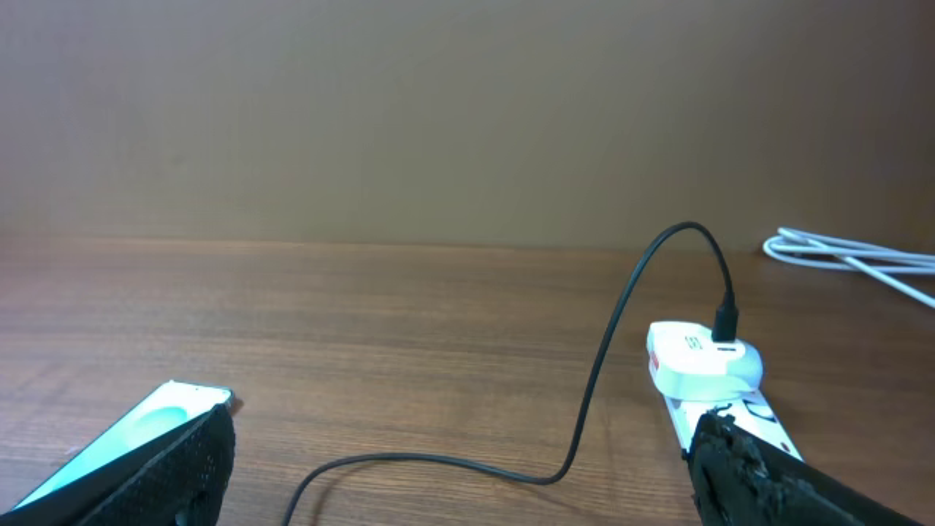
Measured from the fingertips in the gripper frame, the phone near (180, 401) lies 8.7 in left, 7.1 in down and 8.5 in forward.
